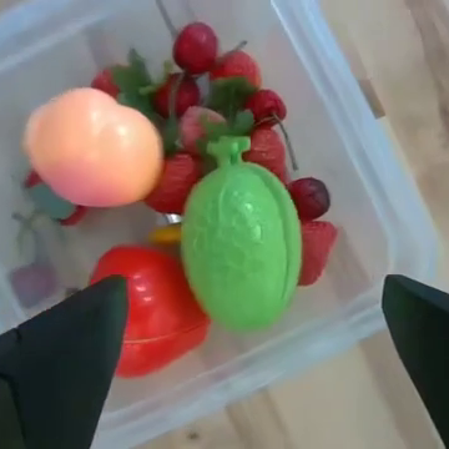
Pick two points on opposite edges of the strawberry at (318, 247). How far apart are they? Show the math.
Physical span ≈ 2.9 cm
Opposite edges: (317, 279), (319, 220)
Apparent span = √((319 - 317)² + (279 - 220)²) = 59 px
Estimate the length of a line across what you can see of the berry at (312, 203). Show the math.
Physical span ≈ 2.1 cm
Opposite edges: (303, 178), (318, 218)
Apparent span = √((318 - 303)² + (218 - 178)²) = 43 px
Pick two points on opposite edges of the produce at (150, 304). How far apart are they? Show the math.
Physical span ≈ 5.4 cm
Opposite edges: (135, 246), (167, 364)
Apparent span = √((167 - 135)² + (364 - 246)²) = 122 px
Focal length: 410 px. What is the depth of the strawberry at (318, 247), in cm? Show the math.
Distance = focal length · physical span / apparent span = 410 · 2.9 / 59 = 20.2 cm
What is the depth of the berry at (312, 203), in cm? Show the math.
Distance = focal length · physical span / apparent span = 410 · 2.1 / 43 = 20.0 cm
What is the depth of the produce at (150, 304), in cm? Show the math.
Distance = focal length · physical span / apparent span = 410 · 5.4 / 122 = 18.1 cm
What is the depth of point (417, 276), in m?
0.218
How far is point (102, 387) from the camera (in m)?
0.088
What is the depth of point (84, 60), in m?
0.222
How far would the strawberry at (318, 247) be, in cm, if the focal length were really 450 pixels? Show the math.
Distance = focal length · physical span / apparent span = 450 · 2.9 / 59 = 22.1 cm
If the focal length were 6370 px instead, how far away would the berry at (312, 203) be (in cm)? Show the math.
Distance = focal length · physical span / apparent span = 6370 · 2.1 / 43 = 311.1 cm
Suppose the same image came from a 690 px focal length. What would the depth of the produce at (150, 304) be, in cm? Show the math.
Distance = focal length · physical span / apparent span = 690 · 5.4 / 122 = 30.5 cm
